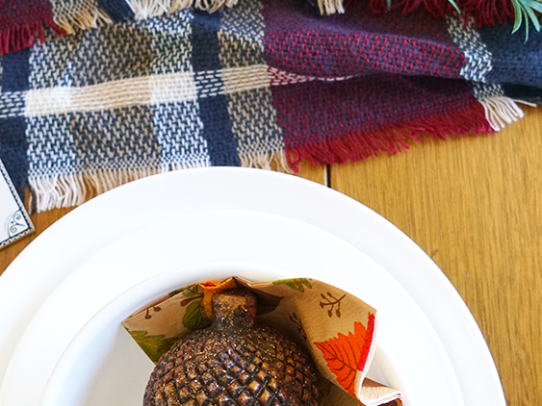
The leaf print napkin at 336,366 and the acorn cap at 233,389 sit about 2 inches from each other.
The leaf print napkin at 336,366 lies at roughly 22 inches from the camera.
